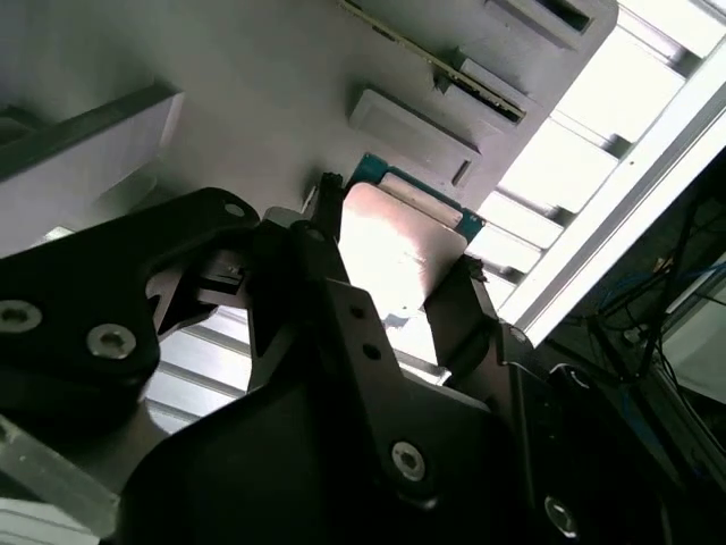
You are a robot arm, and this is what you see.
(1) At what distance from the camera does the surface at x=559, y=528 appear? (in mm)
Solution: 63 mm
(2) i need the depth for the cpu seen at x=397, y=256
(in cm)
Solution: 14.6 cm
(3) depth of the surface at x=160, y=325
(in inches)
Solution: 3.7 in
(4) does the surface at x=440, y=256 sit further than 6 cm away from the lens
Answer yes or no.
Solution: yes
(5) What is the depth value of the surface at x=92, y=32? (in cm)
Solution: 18.2 cm
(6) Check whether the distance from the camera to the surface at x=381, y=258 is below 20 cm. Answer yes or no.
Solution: yes
